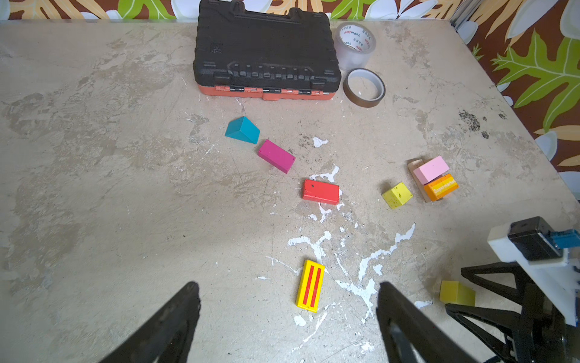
As a diptych made by cutting this image in two, which panel shows the yellow-green cube at [397, 195], right or left?
right
If you swept your gaze across the photo from one side edge to the other, which edge, right or left, should you start from to reach the yellow-green cube at [397, 195] as late as possible?
left
Sweeping right in the camera image, does the gripper travel away from or toward the red block at [321, 192]?
toward
